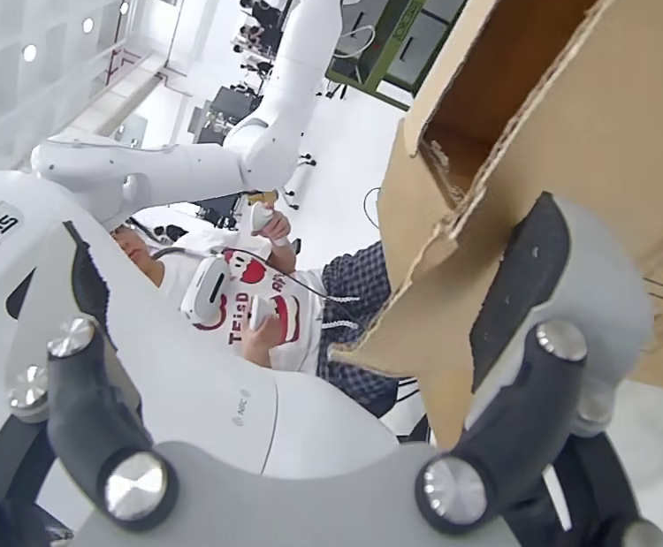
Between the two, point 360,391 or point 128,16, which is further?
point 128,16

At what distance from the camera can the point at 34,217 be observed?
0.354 meters

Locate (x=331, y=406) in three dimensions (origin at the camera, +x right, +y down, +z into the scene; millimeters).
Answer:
(-6, 153, 520)

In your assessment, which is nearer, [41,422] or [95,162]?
[41,422]

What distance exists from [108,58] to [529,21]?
23.277 feet

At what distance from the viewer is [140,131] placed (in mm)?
5771

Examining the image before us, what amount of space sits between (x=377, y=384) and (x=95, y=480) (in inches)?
38.52

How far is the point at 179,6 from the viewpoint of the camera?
5.571 meters

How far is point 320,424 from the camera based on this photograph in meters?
0.491

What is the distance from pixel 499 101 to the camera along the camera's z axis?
416mm

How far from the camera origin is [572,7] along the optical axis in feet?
1.168

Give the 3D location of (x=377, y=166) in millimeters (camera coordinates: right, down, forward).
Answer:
(252, -627, 2478)

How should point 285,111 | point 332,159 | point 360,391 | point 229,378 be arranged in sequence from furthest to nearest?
point 332,159 → point 360,391 → point 285,111 → point 229,378

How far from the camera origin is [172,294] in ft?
3.257

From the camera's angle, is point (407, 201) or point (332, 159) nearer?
point (407, 201)

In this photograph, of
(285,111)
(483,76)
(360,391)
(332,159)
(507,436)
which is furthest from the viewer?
(332,159)

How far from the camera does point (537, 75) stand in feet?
1.312

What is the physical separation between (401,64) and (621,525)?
2.095 metres

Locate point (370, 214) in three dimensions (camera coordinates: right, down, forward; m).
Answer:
(0.196, -0.326, 2.384)

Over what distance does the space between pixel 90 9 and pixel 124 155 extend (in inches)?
250.75

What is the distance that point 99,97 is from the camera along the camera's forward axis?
5564mm

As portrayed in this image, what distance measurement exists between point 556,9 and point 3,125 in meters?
6.017

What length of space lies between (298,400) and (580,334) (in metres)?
0.447
